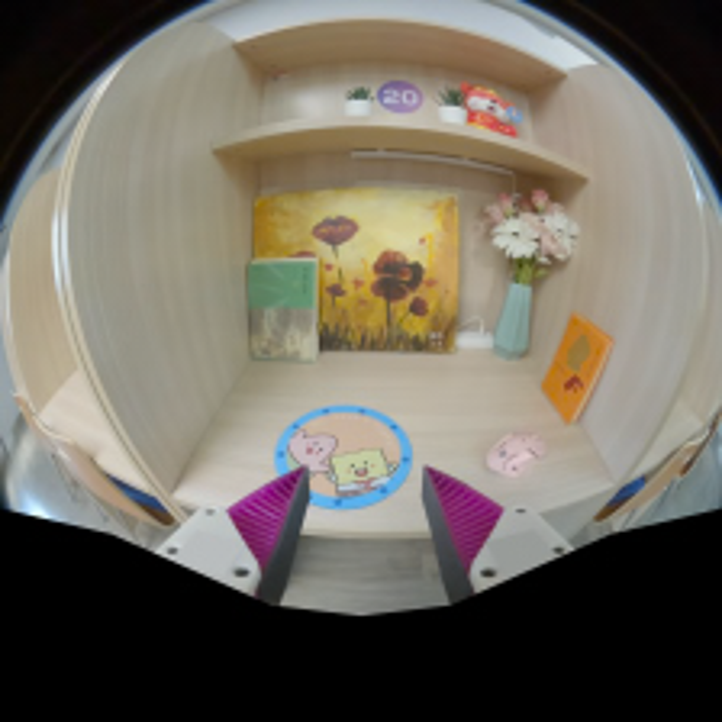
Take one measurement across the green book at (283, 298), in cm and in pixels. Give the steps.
Physical span ≈ 23.6 cm
Endpoints: (283, 259), (283, 359)
Apparent span = 359 - 259 = 100 px
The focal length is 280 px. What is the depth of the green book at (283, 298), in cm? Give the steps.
Distance from the camera = focal length × physical span / apparent span = 280 × 23.6 / 100 = 66.1 cm
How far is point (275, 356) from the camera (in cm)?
66.5
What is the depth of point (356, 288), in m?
0.648
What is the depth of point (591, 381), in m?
0.384
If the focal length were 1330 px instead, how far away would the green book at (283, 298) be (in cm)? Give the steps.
Distance from the camera = focal length × physical span / apparent span = 1330 × 23.6 / 100 = 313.9 cm
